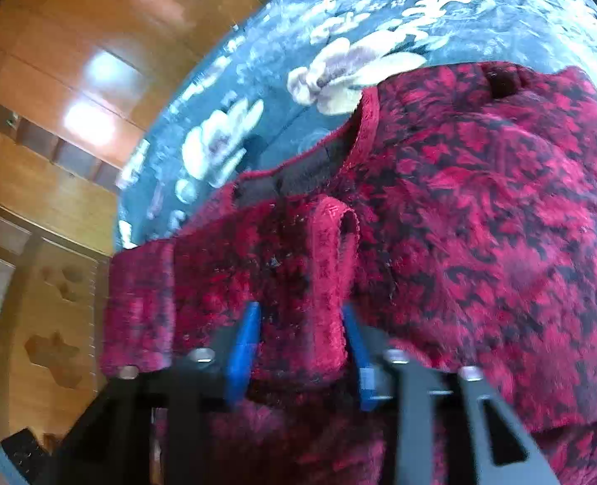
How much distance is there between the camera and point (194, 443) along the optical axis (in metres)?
0.041

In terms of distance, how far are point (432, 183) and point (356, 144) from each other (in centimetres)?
6.6

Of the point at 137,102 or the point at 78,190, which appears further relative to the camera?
the point at 78,190

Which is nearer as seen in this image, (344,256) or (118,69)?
(344,256)

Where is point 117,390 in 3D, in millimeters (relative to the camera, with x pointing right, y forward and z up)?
(-53, 53, -44)

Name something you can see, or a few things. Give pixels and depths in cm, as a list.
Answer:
- floral bedspread (337, 49): 27.0 cm
- garment (329, 266): 9.8 cm

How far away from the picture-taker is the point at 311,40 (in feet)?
1.095

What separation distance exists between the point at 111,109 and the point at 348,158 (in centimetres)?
202.5

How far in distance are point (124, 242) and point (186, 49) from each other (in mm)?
1772

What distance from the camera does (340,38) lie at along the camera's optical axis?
11.02 inches

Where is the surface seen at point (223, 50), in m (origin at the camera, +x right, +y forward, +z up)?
(-0.257, 0.685, 0.672)

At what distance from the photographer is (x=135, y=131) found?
152.0cm

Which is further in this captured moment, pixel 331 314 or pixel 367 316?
pixel 367 316

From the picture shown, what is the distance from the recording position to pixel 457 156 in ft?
0.307

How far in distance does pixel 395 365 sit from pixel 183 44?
2153mm

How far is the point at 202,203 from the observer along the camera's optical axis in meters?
0.312

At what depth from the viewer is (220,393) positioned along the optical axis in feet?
0.197

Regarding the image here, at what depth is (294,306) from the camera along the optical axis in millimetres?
99
